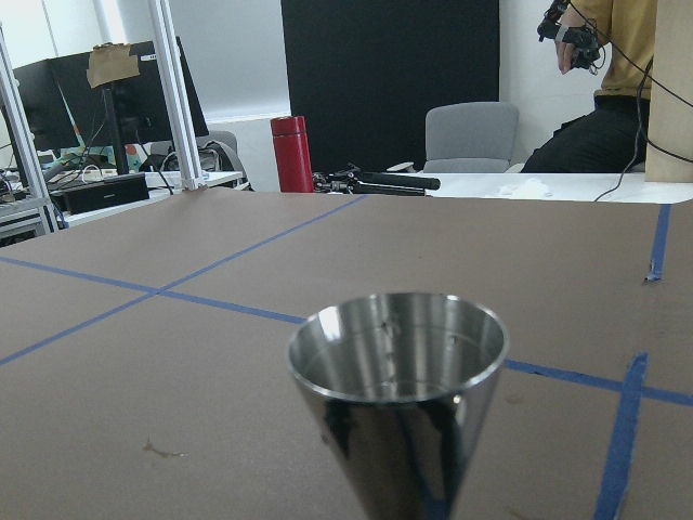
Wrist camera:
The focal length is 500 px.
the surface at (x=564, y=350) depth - 31 centimeters
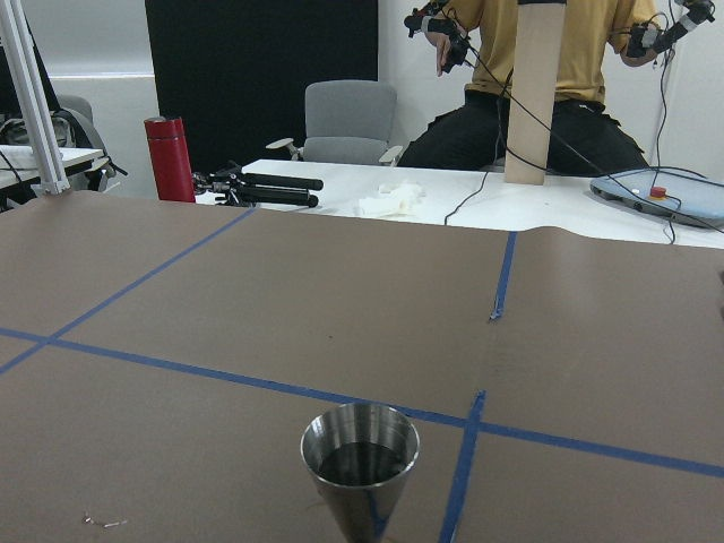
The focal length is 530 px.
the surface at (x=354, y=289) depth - 58 centimeters
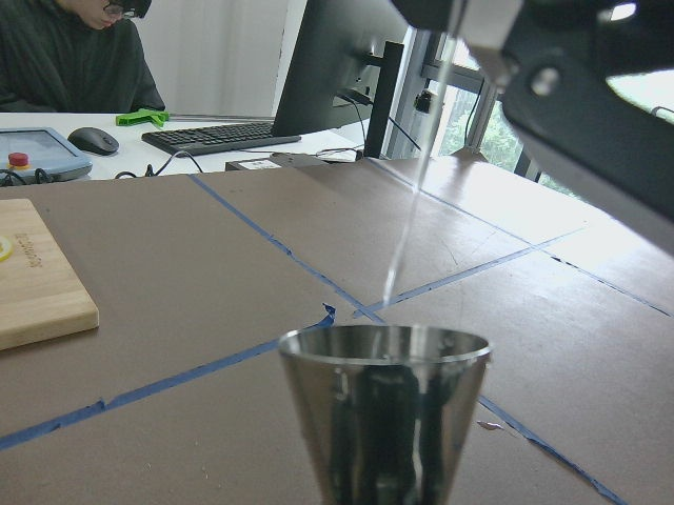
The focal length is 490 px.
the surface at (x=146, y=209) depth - 62 centimeters
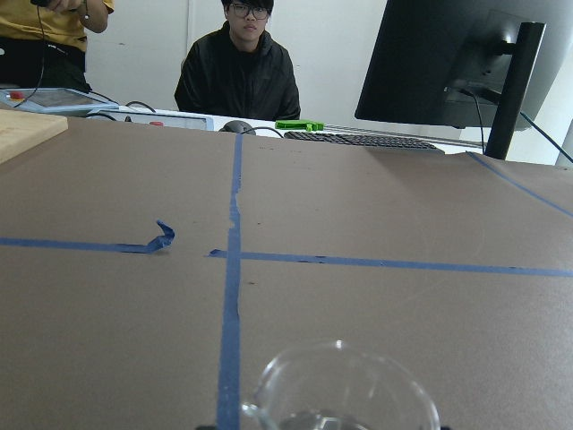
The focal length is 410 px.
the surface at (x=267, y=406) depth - 19 centimeters
